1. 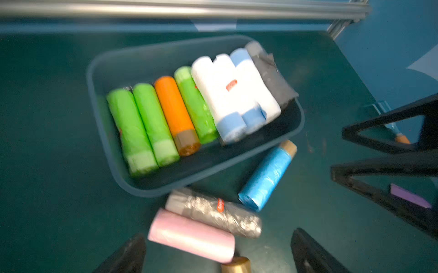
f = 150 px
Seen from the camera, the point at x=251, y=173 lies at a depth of 314 millimeters.
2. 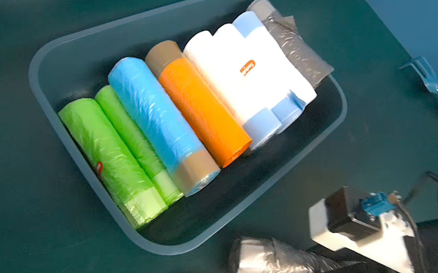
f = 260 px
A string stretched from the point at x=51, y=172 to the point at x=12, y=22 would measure 204 millimeters.
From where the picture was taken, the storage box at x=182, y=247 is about 223 millimeters away.
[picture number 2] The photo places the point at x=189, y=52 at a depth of 313 millimeters.
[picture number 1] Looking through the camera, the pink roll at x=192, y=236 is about 224 millimeters away.
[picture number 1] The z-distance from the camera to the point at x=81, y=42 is 337 millimeters.
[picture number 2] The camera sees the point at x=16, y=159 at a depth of 277 millimeters.
